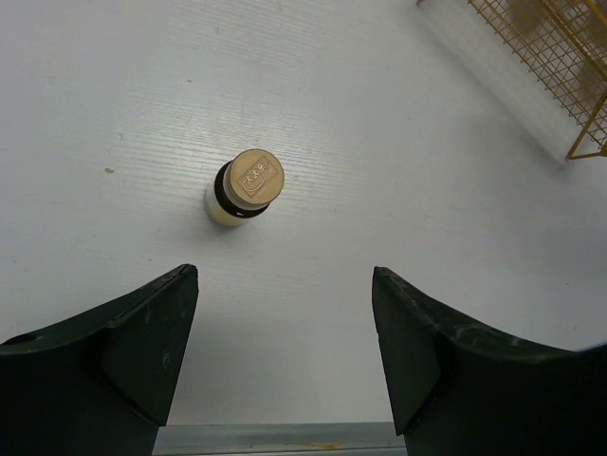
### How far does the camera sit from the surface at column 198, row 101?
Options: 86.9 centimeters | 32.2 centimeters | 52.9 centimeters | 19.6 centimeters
32.2 centimeters

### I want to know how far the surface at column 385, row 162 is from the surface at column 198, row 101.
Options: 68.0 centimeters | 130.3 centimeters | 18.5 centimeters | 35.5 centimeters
18.5 centimeters

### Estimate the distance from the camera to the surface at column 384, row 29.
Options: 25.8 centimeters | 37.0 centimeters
37.0 centimeters

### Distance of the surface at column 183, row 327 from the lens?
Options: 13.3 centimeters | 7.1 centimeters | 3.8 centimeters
13.3 centimeters

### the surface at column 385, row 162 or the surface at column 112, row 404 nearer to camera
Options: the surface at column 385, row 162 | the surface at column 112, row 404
the surface at column 112, row 404

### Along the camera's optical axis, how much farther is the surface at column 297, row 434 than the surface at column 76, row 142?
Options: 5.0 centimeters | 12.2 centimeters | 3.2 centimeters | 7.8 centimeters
5.0 centimeters

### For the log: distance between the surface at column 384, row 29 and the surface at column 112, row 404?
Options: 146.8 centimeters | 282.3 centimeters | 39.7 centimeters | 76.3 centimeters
39.7 centimeters

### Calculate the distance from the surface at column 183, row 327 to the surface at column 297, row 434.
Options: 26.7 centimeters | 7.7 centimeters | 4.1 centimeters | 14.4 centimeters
26.7 centimeters

